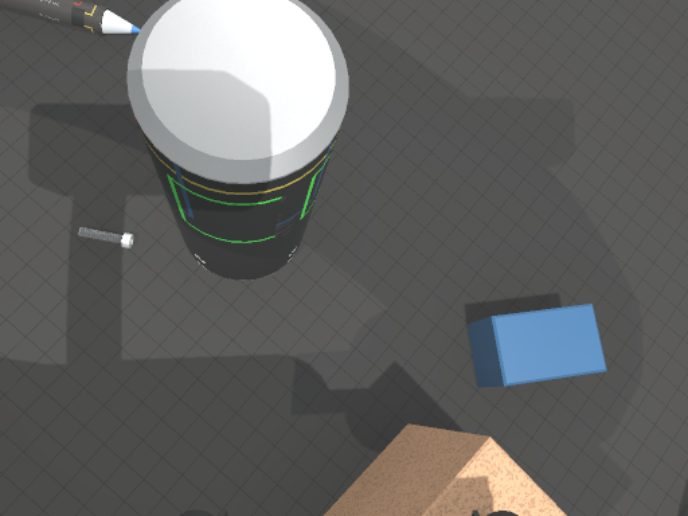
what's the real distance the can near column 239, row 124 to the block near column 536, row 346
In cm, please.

That's roughly 16.2 centimetres.

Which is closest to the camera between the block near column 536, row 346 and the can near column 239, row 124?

The can is closer.

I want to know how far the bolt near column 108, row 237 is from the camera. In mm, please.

Its depth is about 263 millimetres.

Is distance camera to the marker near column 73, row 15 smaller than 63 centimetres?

Yes.

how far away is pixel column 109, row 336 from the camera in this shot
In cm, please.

Pixel column 109, row 336 sits about 25.8 centimetres away.

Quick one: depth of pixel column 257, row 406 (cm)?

Pixel column 257, row 406 sits about 26.1 centimetres away.

